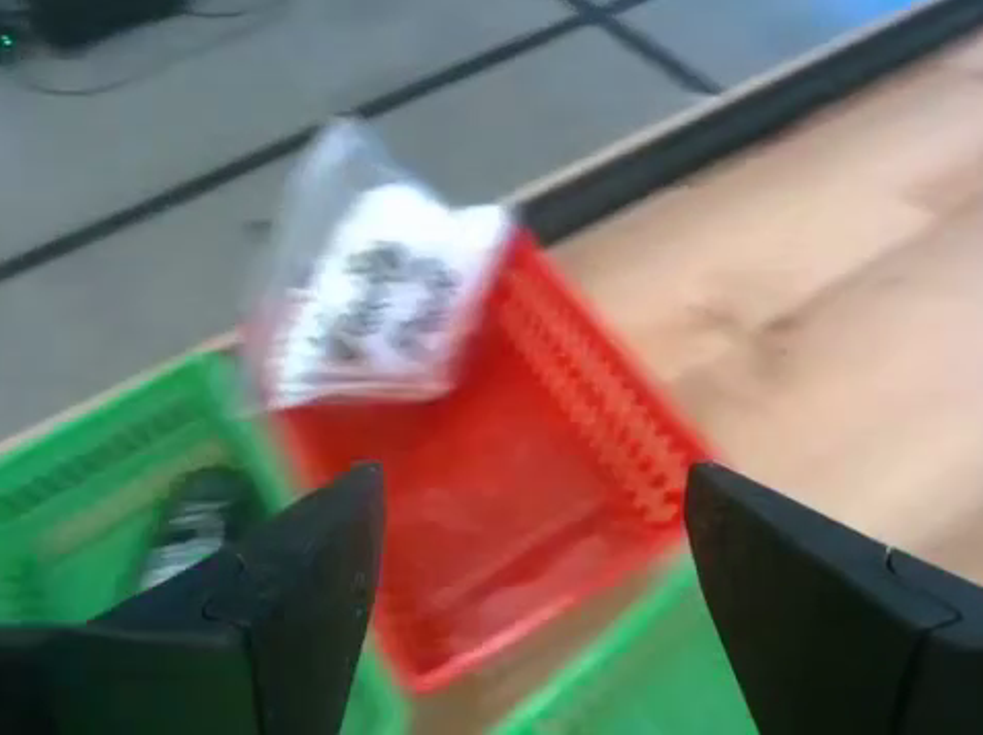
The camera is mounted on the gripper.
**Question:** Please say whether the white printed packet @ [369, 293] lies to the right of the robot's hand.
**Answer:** no

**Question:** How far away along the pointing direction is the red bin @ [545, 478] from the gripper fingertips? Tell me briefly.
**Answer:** 5.3 inches more.

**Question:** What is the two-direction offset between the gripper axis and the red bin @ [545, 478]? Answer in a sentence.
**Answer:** To line the gripper up with the red bin @ [545, 478] in its own frame, it should move 0.5 inches to the right and 2.9 inches down.

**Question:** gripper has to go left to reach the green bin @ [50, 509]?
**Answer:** yes

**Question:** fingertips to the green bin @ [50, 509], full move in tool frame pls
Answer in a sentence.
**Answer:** Go 6.7 inches to the left, 3.0 inches down and 4.5 inches forward.

